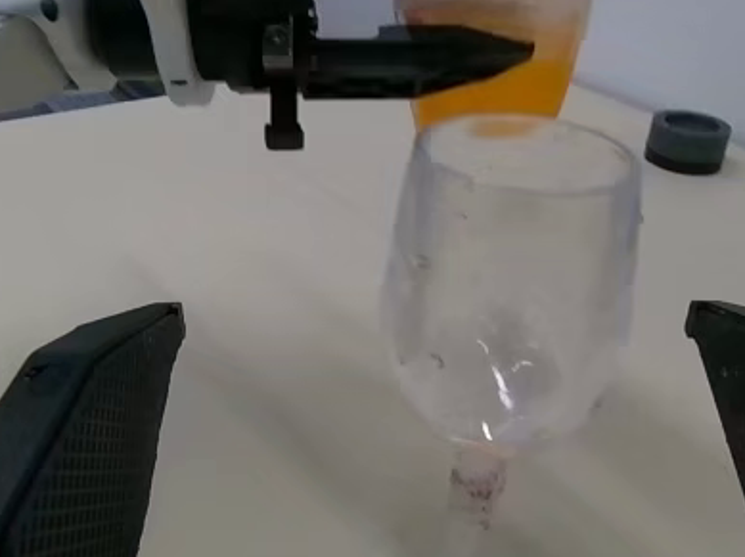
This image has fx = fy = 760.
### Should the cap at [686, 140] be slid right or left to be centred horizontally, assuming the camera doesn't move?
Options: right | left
left

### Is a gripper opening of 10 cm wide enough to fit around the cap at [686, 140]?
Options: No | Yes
Yes

